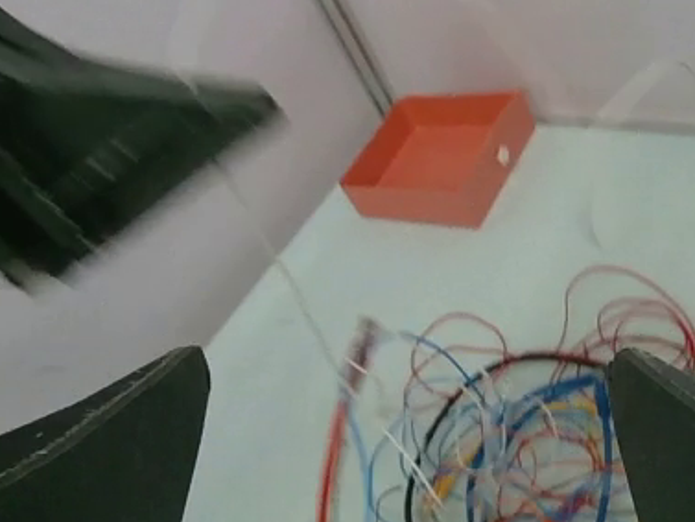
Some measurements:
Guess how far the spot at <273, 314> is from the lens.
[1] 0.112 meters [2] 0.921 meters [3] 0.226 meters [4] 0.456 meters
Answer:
[2] 0.921 meters
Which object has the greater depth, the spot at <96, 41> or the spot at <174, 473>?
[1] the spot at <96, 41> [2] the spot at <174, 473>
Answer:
[1] the spot at <96, 41>
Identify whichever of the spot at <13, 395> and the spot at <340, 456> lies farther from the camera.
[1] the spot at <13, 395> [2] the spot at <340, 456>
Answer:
[1] the spot at <13, 395>
